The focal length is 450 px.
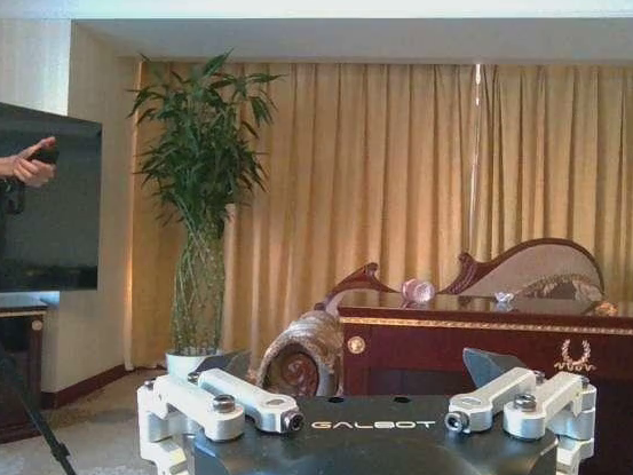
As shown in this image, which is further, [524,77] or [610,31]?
[524,77]

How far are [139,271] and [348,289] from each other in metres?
1.688

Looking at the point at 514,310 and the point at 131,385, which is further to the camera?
the point at 131,385

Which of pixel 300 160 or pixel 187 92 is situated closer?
pixel 187 92

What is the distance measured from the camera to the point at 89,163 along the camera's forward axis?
258.5cm

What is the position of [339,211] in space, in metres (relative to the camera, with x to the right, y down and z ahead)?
(0.170, -0.189, 3.270)

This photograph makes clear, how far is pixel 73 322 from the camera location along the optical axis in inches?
110.13

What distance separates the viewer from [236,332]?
3.300 metres

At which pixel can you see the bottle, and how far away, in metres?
[418,291], 1.248 metres

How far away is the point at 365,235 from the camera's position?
3242mm

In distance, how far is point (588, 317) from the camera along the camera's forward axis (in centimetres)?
106.6

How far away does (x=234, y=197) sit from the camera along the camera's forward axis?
8.491 feet

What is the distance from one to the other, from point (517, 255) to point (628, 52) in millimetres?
1552

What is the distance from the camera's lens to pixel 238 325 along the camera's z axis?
3.300 meters

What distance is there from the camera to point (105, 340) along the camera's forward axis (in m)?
3.118

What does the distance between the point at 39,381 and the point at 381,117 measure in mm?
2656

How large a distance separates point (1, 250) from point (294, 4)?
1996 mm

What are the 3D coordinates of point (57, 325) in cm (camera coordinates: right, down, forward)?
(-150.0, 51.4, 265.2)
